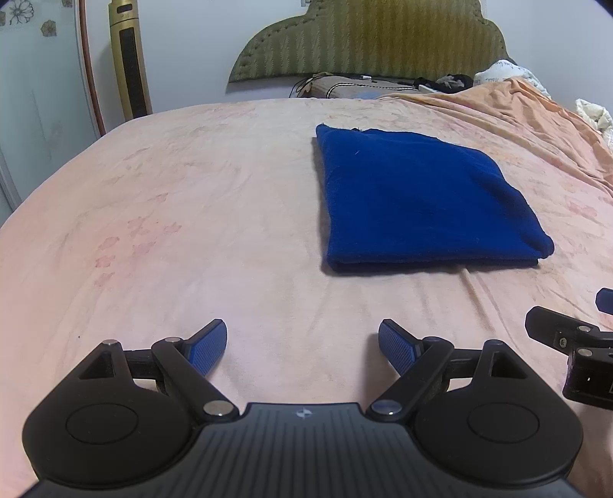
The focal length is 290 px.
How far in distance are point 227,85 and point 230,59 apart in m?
0.14

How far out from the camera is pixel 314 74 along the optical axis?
4.018 ft

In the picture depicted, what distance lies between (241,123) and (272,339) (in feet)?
1.45

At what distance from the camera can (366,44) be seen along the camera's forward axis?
3.833 ft

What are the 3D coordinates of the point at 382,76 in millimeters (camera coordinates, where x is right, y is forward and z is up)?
(431, 1309, 981)

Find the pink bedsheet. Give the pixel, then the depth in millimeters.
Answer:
(191, 229), 250 millimeters

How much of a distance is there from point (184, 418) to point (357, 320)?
0.14 m

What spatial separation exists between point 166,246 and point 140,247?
0.095 feet

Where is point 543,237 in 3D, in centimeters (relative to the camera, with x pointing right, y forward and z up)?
(22.6, 20.2, 1.7)

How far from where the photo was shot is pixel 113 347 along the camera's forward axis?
0.272 feet

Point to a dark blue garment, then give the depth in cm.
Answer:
(425, 199), 23.9 cm

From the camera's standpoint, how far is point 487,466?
0.04 metres

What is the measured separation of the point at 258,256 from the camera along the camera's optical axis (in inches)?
8.79

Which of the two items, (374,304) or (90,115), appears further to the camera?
(90,115)

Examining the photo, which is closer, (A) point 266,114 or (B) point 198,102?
(A) point 266,114

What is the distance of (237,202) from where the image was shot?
284 millimetres

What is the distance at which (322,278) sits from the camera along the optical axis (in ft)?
0.67

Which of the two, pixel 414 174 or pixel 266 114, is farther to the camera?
pixel 266 114

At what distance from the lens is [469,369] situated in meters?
0.09
